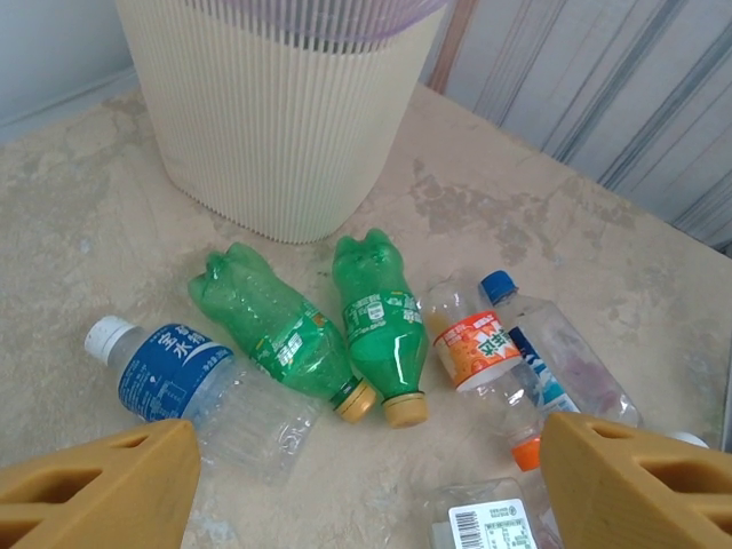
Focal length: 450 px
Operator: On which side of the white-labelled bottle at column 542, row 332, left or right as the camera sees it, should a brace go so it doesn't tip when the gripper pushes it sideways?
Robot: right
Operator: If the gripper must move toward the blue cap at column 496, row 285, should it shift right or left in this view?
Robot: right
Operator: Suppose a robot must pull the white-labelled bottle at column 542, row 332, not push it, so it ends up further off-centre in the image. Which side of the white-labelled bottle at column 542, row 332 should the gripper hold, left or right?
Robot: right
